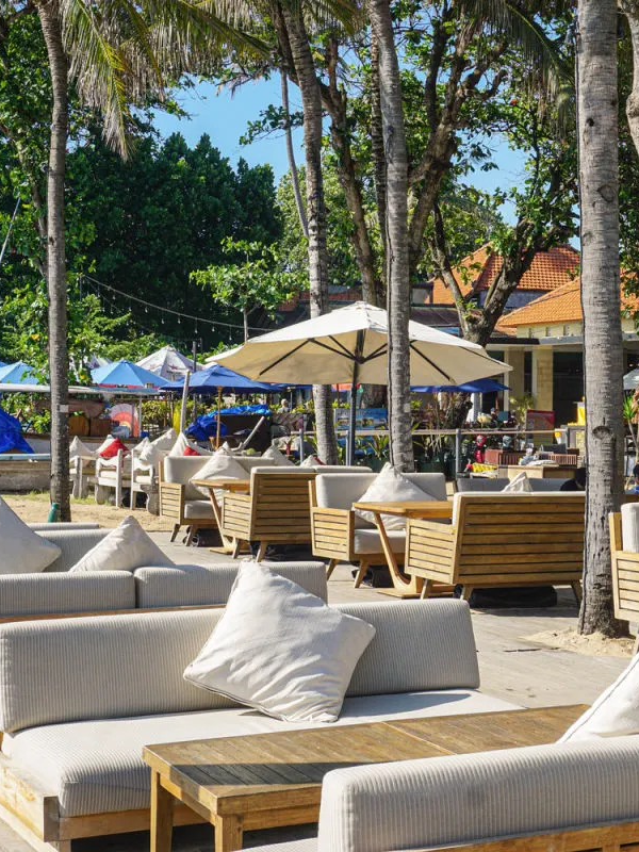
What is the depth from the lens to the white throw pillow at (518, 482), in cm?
935.9
